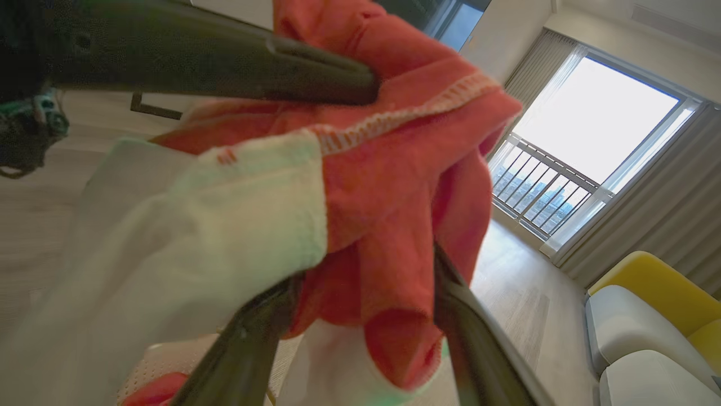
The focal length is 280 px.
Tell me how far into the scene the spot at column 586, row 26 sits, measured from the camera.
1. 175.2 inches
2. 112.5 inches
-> 2
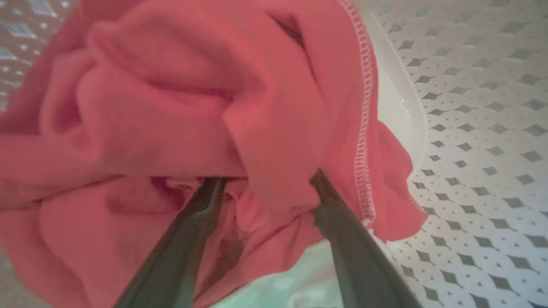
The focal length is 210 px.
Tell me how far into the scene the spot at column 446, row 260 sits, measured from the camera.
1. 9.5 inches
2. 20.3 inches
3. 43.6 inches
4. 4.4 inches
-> 4
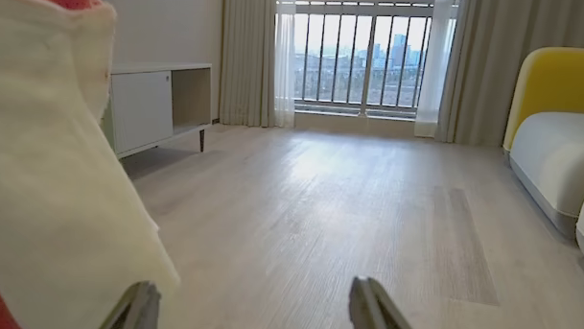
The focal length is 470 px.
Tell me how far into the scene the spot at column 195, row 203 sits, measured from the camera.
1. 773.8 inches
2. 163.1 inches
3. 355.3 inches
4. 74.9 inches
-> 4
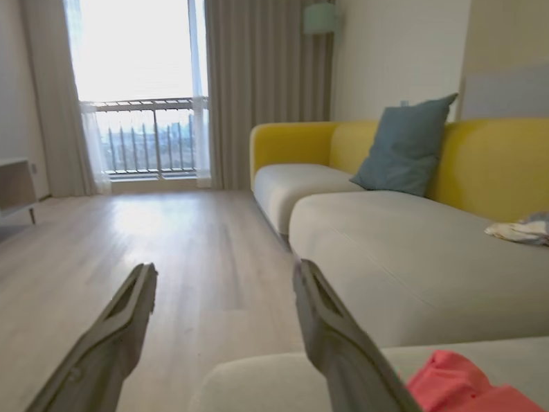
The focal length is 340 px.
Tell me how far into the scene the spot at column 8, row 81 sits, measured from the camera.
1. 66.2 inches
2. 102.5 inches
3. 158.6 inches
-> 2
